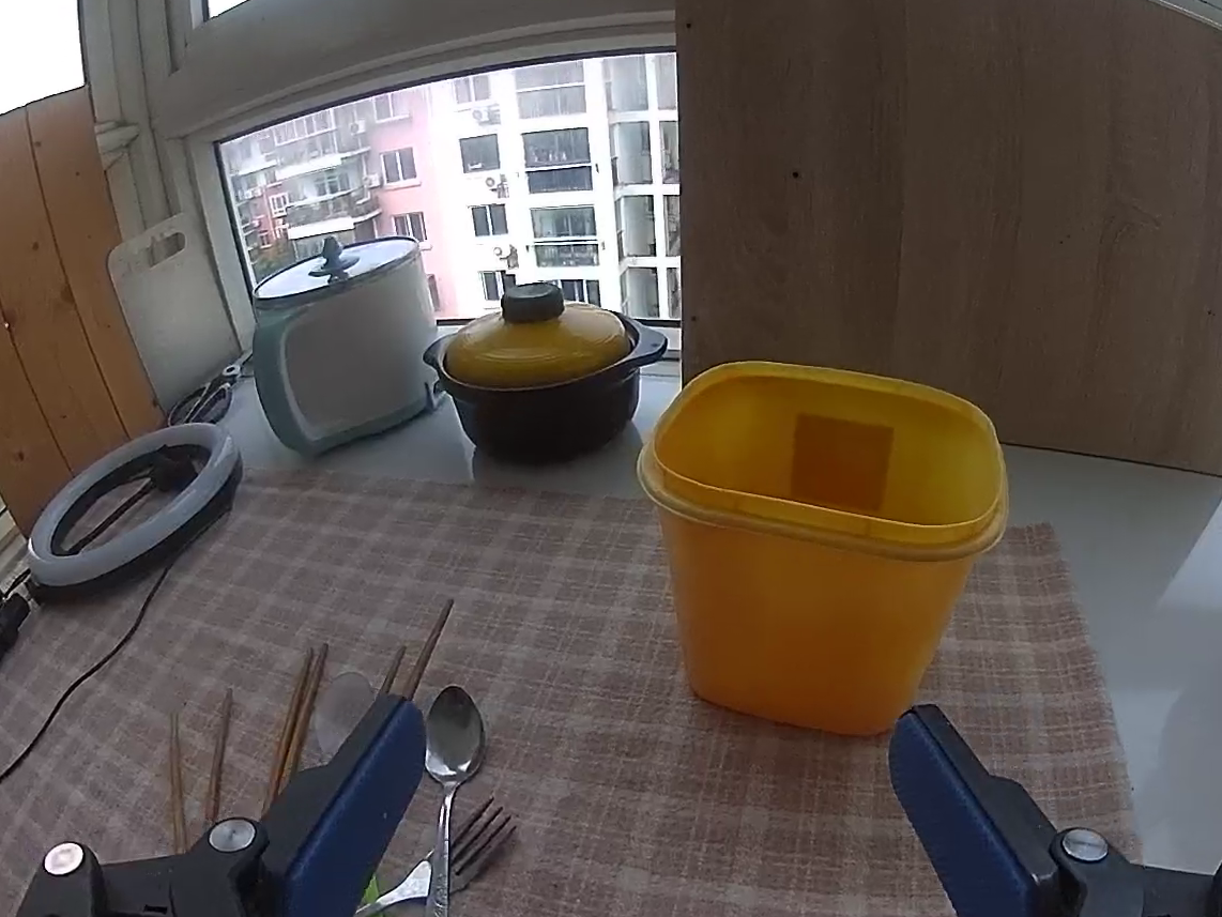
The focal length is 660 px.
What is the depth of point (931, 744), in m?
0.095
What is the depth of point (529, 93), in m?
0.542
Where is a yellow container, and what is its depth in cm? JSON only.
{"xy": [824, 569], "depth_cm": 23.0}
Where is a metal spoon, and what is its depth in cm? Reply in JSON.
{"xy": [446, 805], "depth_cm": 28.3}
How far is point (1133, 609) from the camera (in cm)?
35.0
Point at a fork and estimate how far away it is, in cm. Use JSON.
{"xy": [476, 847], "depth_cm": 26.5}
